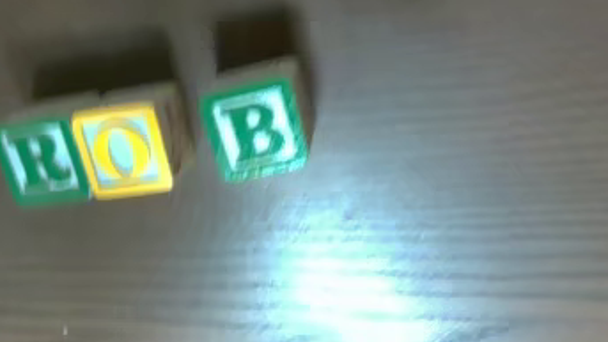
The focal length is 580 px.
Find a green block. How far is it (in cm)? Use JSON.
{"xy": [36, 147], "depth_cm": 19.3}
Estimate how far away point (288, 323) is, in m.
0.25
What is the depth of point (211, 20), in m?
0.20
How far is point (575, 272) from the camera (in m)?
0.23
